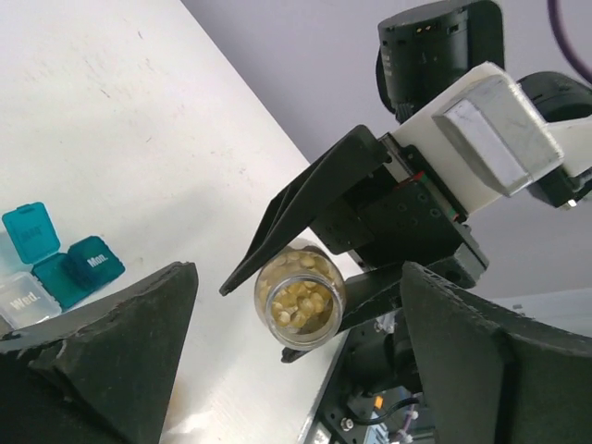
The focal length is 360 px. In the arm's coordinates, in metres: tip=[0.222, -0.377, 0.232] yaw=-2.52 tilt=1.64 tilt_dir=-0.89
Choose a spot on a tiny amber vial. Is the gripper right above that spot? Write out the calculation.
Tiny amber vial: pixel (299, 286)
Where the gripper would land: (100, 400)
Gap right in the image ~ 0.016 m
Gap up in the image ~ 0.007 m
Image right, in the arm's axes = (cos(yaw), sin(yaw)) = (cos(-2.52), sin(-2.52)) = (-0.813, -0.582)
Image up, in the arm's axes = (-sin(yaw), cos(yaw)) = (0.582, -0.813)
Move = gap right * image right + gap up * image up = 0.016 * (-0.813, -0.582) + 0.007 * (0.582, -0.813) = (-0.009, -0.015) m
Target = tip + move = (0.222, -0.377) + (-0.009, -0.015) = (0.213, -0.392) m
Distance to move = sqrt((-0.009)**2 + (-0.015)**2) = 0.017 m
Lined up (within 0.02 m)? 0.017 < 0.02, so yes
